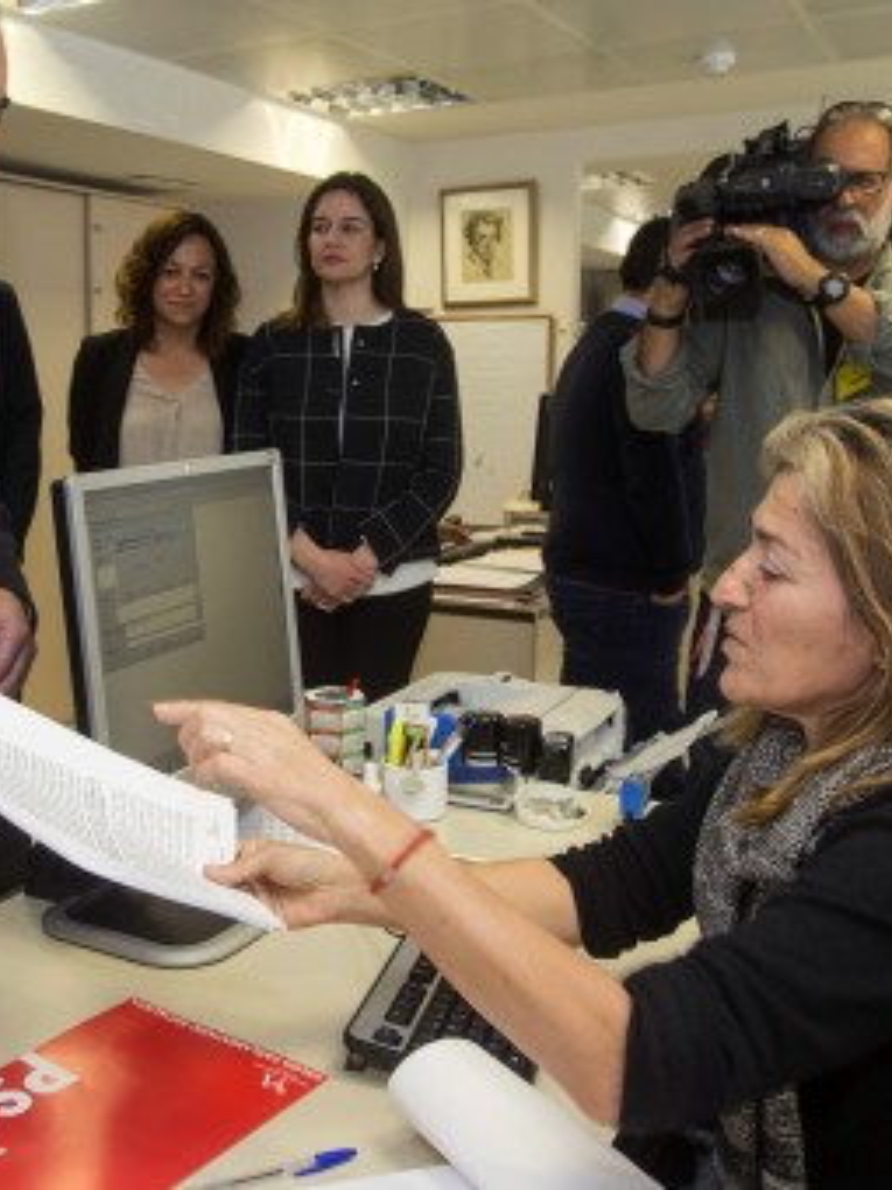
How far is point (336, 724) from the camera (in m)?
1.873
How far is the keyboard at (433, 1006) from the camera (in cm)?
119.2
